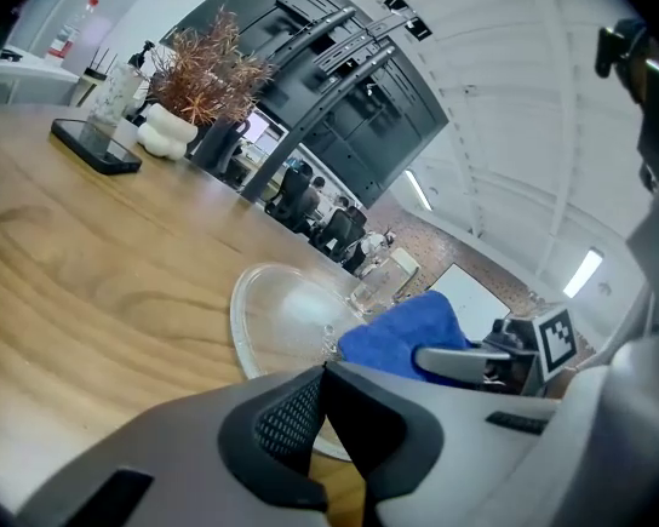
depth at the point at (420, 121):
70.3 cm
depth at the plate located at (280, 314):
17.6 cm
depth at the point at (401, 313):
19.8 cm
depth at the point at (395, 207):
428.6 cm
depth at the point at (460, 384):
14.5 cm
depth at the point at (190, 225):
17.9 cm
